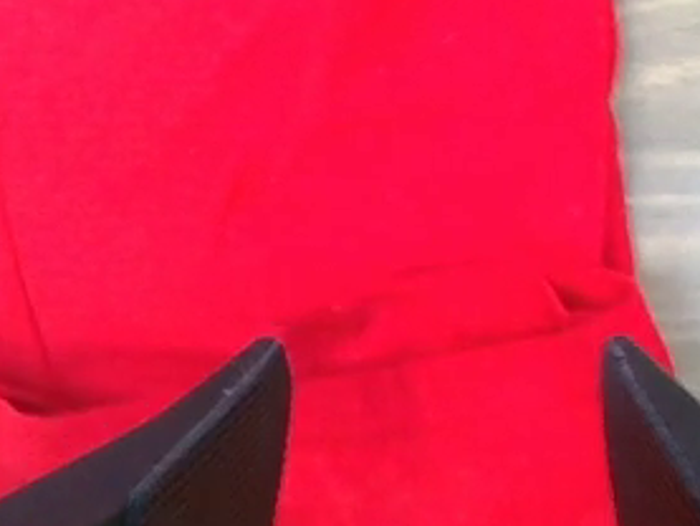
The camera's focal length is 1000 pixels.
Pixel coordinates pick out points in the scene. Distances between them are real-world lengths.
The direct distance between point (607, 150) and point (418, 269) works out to 0.061 m.
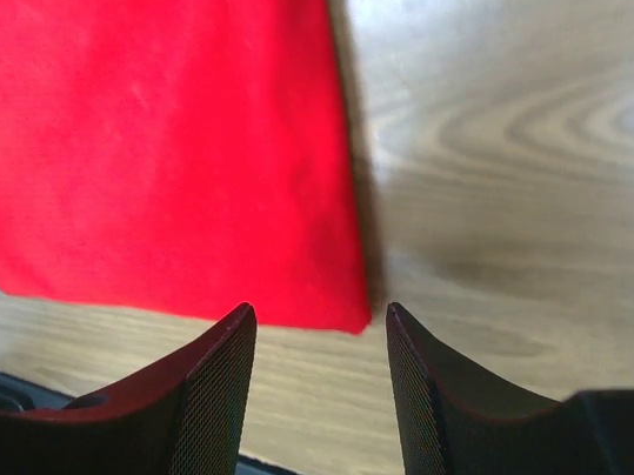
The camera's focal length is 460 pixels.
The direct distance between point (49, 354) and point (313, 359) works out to 0.247 m.
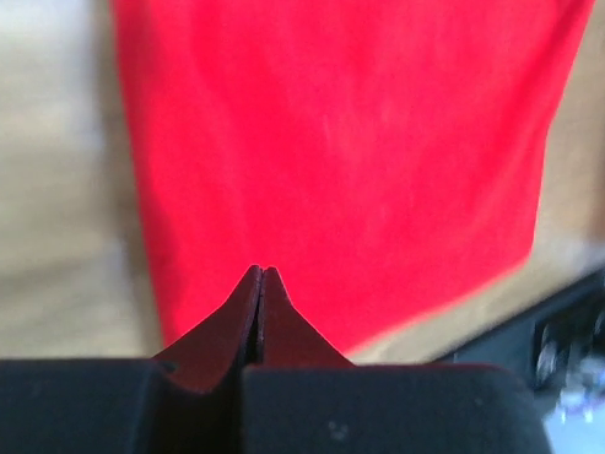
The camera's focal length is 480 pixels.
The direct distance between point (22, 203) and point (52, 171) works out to 0.014 m.
